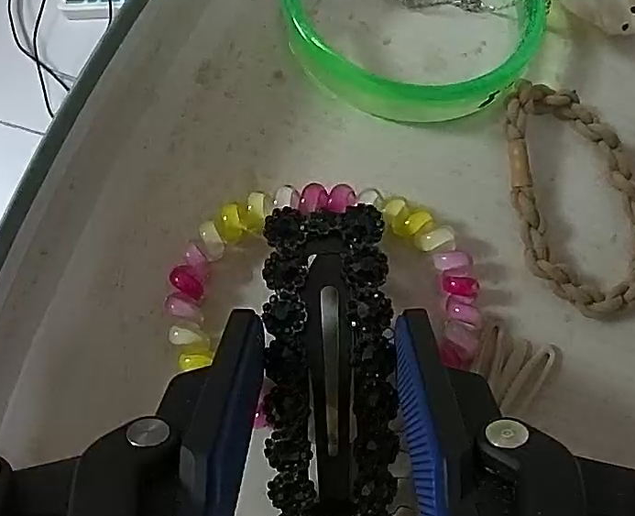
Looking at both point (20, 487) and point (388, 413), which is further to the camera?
point (388, 413)

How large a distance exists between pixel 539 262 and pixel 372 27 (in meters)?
0.080

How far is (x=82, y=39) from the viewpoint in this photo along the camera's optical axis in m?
0.765

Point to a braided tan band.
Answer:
(577, 206)

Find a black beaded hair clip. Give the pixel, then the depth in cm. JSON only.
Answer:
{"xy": [330, 289], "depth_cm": 12.4}

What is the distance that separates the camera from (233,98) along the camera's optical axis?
15.0cm

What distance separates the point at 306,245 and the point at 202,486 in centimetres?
6.5

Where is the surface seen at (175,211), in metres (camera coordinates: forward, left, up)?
(0.144, 0.037, 0.012)

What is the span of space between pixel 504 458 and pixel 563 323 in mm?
72

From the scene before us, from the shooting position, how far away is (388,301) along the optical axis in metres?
0.126

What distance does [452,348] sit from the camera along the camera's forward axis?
13.2 centimetres

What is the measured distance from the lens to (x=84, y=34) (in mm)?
767

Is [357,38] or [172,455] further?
[357,38]

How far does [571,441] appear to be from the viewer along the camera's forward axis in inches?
5.18

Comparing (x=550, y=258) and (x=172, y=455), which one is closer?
(x=172, y=455)

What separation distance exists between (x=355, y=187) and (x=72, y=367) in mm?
88

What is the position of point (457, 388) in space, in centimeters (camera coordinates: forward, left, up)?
(9.7, -2.4, -2.3)

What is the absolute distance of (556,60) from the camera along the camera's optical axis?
0.150 metres

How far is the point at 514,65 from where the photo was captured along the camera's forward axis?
134 mm
